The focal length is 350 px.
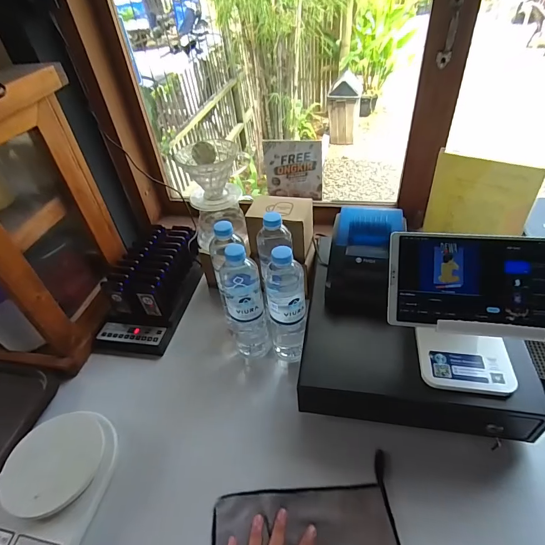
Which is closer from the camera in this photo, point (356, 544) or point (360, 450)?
point (356, 544)

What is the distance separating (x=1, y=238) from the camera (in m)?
0.525

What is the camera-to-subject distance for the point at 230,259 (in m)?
0.534

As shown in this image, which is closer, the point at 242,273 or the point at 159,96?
the point at 242,273

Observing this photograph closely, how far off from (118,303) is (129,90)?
460 mm

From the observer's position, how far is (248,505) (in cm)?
47.2

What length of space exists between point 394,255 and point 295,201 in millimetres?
273

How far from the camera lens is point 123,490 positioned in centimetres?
50.4

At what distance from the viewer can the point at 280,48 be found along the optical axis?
247.8cm

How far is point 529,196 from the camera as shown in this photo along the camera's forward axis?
20.48 inches

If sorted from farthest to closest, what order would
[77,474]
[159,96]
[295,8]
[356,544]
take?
[295,8] > [159,96] > [77,474] > [356,544]

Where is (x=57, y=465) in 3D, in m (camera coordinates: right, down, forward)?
(-0.307, 0.276, 0.505)

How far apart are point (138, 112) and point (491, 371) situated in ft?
2.768

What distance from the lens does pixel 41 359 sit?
26.76 inches

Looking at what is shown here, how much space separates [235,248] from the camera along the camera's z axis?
0.533m

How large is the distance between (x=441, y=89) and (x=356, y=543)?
0.730m

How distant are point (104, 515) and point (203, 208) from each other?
506mm

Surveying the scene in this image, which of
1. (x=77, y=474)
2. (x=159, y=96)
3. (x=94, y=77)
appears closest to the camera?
(x=77, y=474)

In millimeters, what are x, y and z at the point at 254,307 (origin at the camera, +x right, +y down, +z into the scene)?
(-29, 58, 584)

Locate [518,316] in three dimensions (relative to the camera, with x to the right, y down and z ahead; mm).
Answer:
(297, 53, 428)

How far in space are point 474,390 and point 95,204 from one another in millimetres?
735

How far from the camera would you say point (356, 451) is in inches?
20.49

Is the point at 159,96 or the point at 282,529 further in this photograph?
the point at 159,96
